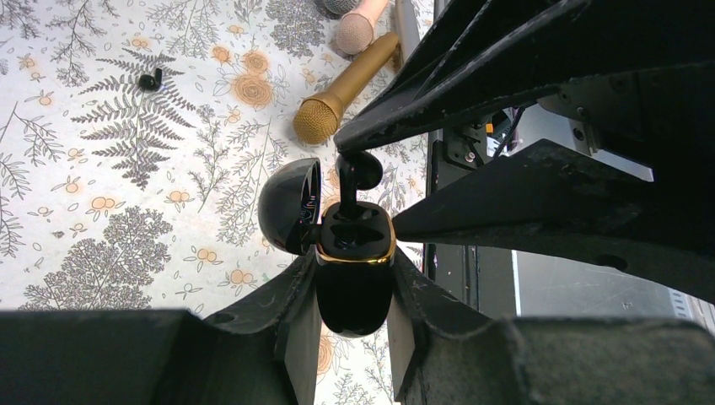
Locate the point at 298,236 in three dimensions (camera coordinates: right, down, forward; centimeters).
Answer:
(-1.6, 0.8, 9.4)

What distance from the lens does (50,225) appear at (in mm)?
289

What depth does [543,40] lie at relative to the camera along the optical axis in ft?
0.255

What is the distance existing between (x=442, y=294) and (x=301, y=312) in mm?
36

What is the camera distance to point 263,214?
3.62 inches

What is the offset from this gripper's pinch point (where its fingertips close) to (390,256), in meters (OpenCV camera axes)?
(0.011, -0.005, -0.048)

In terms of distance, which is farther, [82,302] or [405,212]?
[82,302]

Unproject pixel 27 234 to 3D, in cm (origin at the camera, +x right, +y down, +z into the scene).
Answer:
(-26.0, 2.2, 28.0)

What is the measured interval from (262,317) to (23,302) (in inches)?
11.89

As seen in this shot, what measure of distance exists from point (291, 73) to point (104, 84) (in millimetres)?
195

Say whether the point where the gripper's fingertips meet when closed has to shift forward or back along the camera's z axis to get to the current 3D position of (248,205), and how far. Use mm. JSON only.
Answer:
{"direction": "forward", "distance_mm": 213}

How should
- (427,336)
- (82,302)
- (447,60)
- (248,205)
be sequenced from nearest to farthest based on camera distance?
(427,336) → (447,60) → (82,302) → (248,205)

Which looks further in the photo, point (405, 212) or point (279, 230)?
point (405, 212)

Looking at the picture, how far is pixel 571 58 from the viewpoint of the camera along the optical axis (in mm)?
77

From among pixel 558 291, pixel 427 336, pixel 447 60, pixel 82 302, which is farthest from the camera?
pixel 558 291

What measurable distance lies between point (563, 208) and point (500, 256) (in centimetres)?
38.0

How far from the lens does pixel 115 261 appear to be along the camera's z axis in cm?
29.8

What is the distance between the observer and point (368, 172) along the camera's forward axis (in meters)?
0.131

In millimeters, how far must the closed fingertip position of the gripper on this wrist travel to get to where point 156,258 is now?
239

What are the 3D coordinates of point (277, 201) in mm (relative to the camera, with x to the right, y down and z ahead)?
(-21, -1, 92)

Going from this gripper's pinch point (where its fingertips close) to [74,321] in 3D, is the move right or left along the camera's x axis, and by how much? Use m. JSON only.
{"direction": "left", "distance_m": 0.024}

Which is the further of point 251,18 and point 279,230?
point 251,18

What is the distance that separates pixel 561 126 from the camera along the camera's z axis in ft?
2.136

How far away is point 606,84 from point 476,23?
4.5 cm

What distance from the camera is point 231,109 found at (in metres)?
0.393

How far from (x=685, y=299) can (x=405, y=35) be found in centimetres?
64.0

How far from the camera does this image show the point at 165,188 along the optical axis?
0.335 meters
